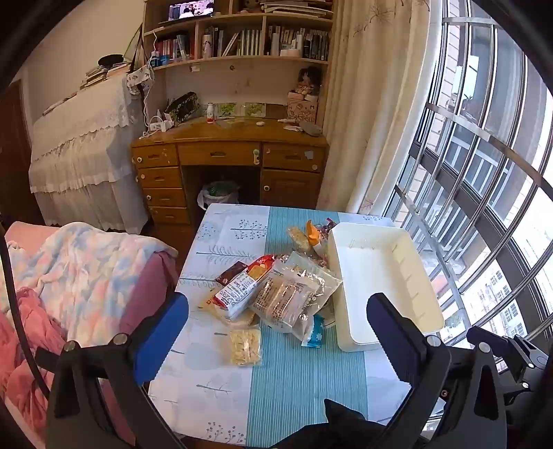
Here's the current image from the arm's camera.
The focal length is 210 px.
How much farther the empty white bin @ [380, 252] is than the pale yellow packet @ [245, 346] from the camera: 9.2in.
The nearer to the camera, of the wooden desk @ [228, 162] and the blue packet @ [314, 333], is the blue packet.
The z-distance from the camera to the spot at [339, 173] is 28.3in.
Of the pair the spot at [212, 374] and the spot at [133, 153], the one farther out is the spot at [133, 153].
The distance between the lens and the spot at [322, 146] is 41.7in.
The empty white bin @ [380, 252] lies at a distance from the blue packet @ [314, 333] of about 13.7in.
The distance from the camera to the spot at [252, 337] is 14.7in.
